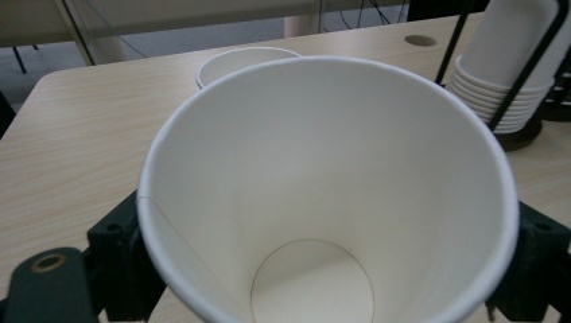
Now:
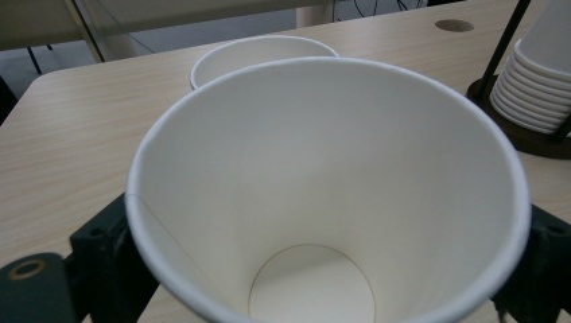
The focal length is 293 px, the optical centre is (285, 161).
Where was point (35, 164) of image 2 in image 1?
[48, 151]
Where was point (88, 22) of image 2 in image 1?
[78, 23]
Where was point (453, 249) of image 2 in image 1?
[378, 198]
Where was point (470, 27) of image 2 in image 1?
[434, 42]
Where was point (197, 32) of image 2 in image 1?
[187, 38]
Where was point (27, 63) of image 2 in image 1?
[12, 62]
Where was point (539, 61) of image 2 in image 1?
[472, 73]
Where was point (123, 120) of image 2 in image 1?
[125, 115]
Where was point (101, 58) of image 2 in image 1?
[90, 60]
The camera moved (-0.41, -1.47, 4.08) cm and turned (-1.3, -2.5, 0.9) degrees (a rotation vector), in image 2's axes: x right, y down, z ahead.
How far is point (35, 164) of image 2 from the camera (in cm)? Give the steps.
Same point in image 1: (48, 151)
Lens distortion: small
Without the rotation = (48, 151) rotated by (1.3, 2.5, -0.9) degrees = (68, 148)
Disparity in x = 68 - 35 = 33 px
Pixels from centre = 68 - 285 = -217 px
Depth = (focal length × move right - pixels from centre × move ahead) / disparity = (293 × (-0.41) - (-217) × 4.08) / 33 = (-120.13 - (-885.36)) / 33 = 765.23 / 33 = 23.2 cm
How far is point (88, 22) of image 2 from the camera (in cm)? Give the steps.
Same point in image 1: (78, 23)
Lens distortion: small
Without the rotation = (78, 23) rotated by (1.3, 2.5, -0.9) degrees = (92, 22)
Disparity in x = 92 - 88 = 4 px, too small to triangulate
Depth ≈ 131.1 cm
